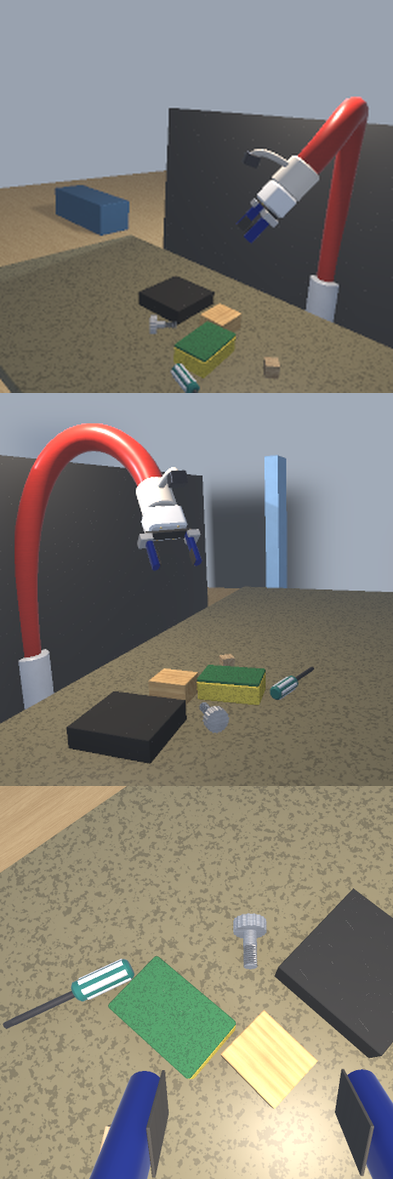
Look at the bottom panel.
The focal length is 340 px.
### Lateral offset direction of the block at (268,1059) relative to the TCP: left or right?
right

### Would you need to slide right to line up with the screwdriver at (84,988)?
no

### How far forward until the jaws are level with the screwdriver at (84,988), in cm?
23.3cm

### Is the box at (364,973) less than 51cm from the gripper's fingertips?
yes

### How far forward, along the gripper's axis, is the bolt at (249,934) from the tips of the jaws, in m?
0.267m

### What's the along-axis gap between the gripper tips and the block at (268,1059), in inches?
6.7in

